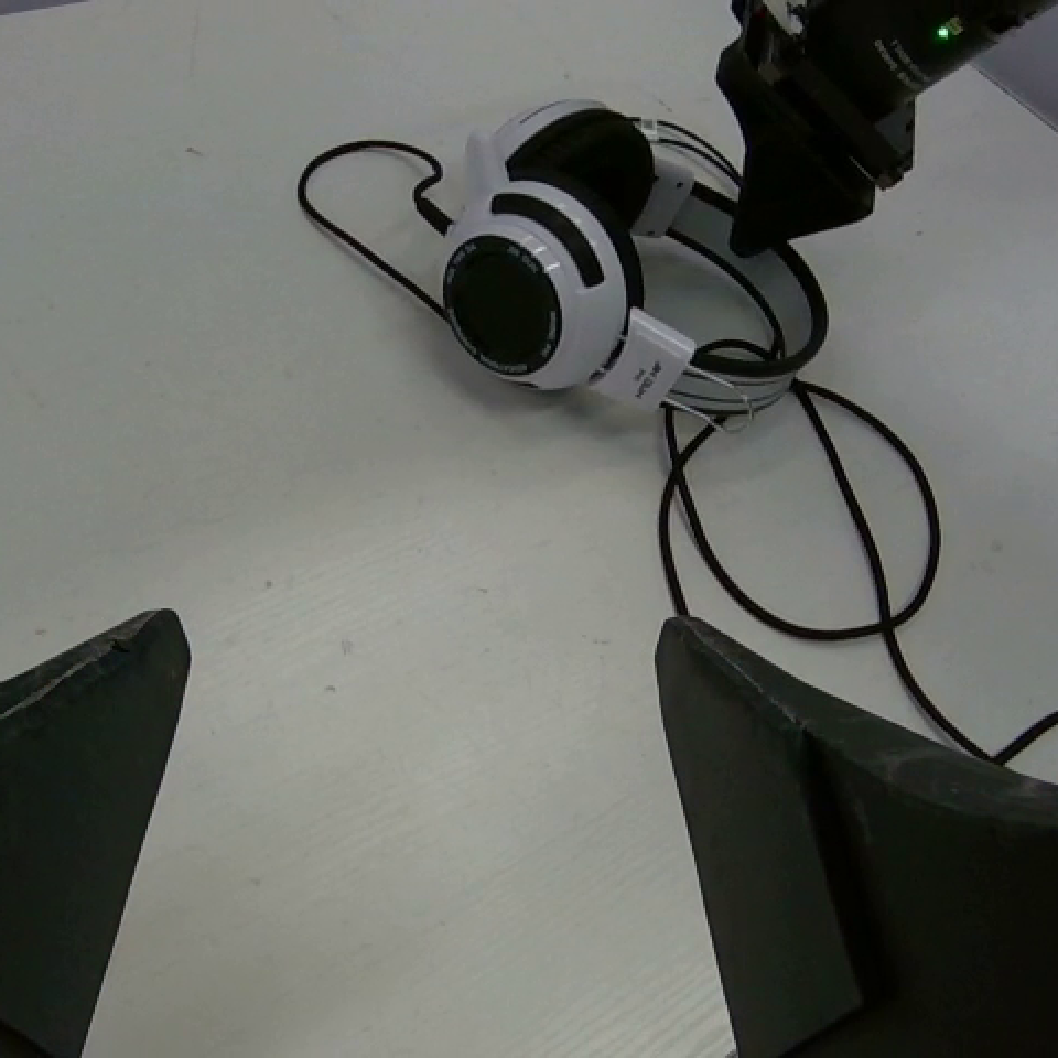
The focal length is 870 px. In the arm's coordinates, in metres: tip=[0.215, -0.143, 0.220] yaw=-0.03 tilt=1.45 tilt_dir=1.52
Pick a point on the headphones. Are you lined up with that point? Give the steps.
Headphones: pixel (536, 289)
Going straight down, the gripper lands at: (362, 876)
Gap right in the image ≈ 0.058 m
Gap up in the image ≈ 0.226 m
Image right, in the arm's axes = (cos(yaw), sin(yaw)) = (cos(-0.03), sin(-0.03)) = (1.000, -0.030)
Image up, in the arm's axes = (-sin(yaw), cos(yaw)) = (0.030, 1.000)
Move = gap right · image right + gap up · image up = 0.058 · (1.000, -0.030) + 0.226 · (0.030, 1.000) = (0.065, 0.224) m
New position = tip + move = (0.215, -0.143) + (0.065, 0.224) = (0.280, 0.081) m
Distance to move = √(0.065² + 0.224²) = 0.233 m
Lined up (within 0.02 m)? 0.233 ≥ 0.02, so no
